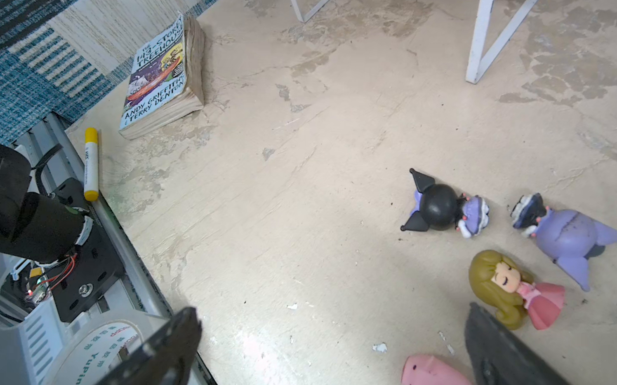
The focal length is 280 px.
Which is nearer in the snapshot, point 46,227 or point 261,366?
point 261,366

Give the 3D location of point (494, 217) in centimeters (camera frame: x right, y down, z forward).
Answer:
(16.2, 2.0, 23.1)

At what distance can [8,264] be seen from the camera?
394 mm

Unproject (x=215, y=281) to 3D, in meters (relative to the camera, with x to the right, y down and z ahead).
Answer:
(-0.090, 0.082, 0.296)

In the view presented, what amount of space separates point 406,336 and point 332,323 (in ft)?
0.197

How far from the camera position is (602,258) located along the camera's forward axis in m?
0.195

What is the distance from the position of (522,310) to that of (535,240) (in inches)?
2.33

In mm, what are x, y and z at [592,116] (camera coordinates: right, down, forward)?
(268, -67, 235)

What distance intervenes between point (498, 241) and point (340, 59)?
28.5cm

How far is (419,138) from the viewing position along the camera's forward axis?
11.25 inches

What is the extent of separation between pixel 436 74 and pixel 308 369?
314 mm

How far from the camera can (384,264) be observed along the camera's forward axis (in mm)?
247

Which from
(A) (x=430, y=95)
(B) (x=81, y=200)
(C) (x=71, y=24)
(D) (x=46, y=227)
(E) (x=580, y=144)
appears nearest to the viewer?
(E) (x=580, y=144)

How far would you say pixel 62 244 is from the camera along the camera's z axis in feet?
1.134

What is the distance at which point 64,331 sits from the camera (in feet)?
1.078

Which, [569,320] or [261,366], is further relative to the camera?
[261,366]

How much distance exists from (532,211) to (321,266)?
178 millimetres

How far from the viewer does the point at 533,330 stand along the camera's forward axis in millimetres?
195

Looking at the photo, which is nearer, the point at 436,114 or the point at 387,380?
the point at 387,380

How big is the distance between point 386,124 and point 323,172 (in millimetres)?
89

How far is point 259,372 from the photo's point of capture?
0.248m

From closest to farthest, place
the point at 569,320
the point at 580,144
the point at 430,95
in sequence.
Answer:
1. the point at 569,320
2. the point at 580,144
3. the point at 430,95

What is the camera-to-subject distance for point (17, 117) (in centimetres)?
53.7
